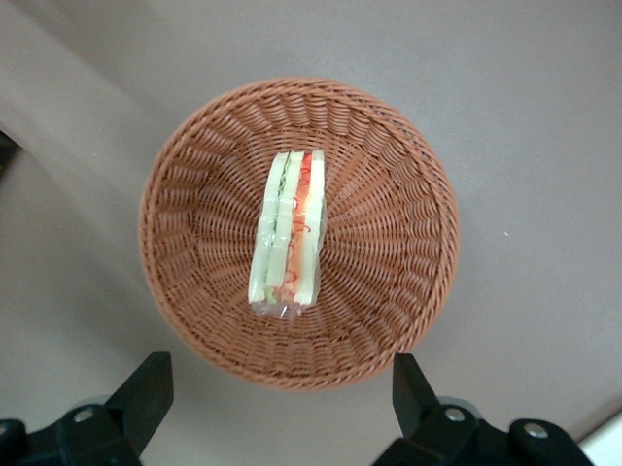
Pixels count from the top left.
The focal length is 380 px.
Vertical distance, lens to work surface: 385 millimeters
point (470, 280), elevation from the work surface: 0 millimeters
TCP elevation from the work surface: 238 millimeters
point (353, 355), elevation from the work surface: 41 millimeters
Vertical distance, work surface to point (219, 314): 20 millimeters
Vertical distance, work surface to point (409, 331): 57 millimeters
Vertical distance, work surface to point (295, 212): 87 millimeters
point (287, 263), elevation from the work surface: 116 millimeters
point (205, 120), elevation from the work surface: 56 millimeters
